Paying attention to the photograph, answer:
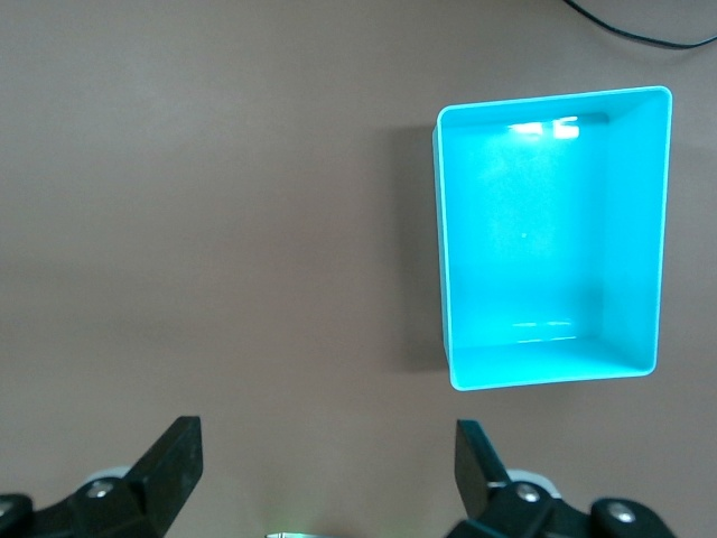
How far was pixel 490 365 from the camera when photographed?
21.58 inches

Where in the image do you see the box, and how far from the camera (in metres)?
(550, 237), 0.572 metres

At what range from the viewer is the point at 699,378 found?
0.611m

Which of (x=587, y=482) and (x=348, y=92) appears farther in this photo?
(x=587, y=482)

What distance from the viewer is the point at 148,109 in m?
0.543

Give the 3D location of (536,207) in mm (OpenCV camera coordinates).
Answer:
(228, -82, 564)

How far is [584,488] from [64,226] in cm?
83.5

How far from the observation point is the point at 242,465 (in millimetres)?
649

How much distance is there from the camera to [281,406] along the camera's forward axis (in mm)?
627

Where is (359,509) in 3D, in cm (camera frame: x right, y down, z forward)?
(-0.3, 36.7, 66.3)

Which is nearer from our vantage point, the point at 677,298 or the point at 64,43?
the point at 64,43

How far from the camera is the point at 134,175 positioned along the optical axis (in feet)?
1.838

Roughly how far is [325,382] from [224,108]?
39.1 centimetres

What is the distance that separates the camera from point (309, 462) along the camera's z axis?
2.120 ft

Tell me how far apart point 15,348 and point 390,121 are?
2.006 feet

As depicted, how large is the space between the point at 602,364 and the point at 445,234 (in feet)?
0.841

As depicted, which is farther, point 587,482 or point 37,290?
point 587,482

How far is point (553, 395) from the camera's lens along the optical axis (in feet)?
2.032
